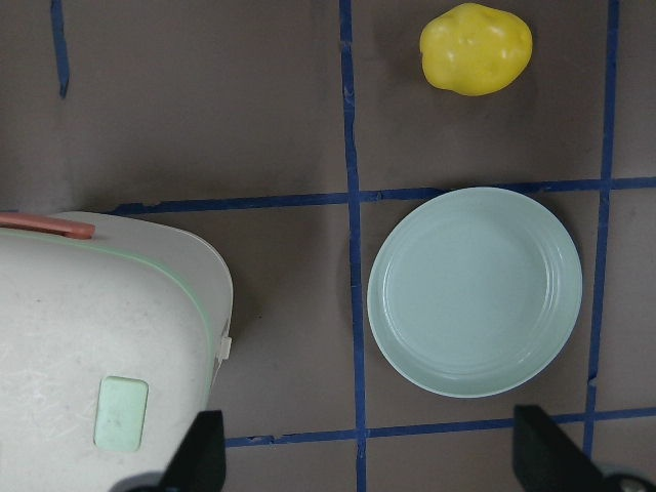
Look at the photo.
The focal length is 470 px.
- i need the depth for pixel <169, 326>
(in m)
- Close to 0.266 m.
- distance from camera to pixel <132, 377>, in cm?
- I'd estimate 26.4 cm.
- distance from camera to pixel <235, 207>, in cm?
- I'd estimate 43.0 cm.
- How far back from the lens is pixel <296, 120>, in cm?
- It's about 41.9 cm away.
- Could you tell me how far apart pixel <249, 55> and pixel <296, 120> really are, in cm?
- Close to 6.7 cm.
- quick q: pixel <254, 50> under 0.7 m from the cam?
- Yep.
